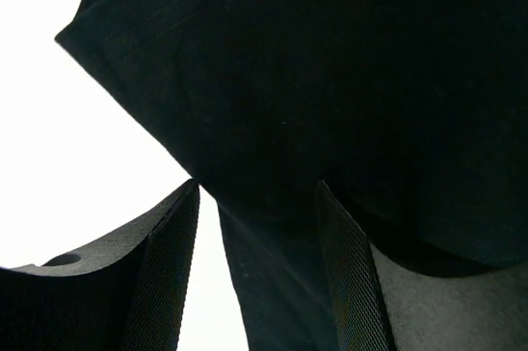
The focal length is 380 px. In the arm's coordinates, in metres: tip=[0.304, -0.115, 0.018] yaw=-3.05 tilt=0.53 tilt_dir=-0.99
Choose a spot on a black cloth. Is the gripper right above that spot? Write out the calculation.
Black cloth: pixel (381, 55)
Going straight down, the gripper lands at: (260, 185)
Offset right in the image: about 0.041 m
Offset up in the image: about 0.053 m
Image right, in the arm's axes = (cos(yaw), sin(yaw)) = (cos(-3.05), sin(-3.05)) = (-0.996, -0.091)
Image up, in the arm's axes = (-sin(yaw), cos(yaw)) = (0.091, -0.996)
Move = offset right * image right + offset up * image up = 0.041 * (-0.996, -0.091) + 0.053 * (0.091, -0.996) = (-0.036, -0.057) m
Target = tip + move = (0.304, -0.115) + (-0.036, -0.057) = (0.268, -0.172) m
Distance to move = sqrt((-0.036)^2 + (-0.057)^2) = 0.067 m
Lined up (within 0.02 m)? 0.067 >= 0.02, so no
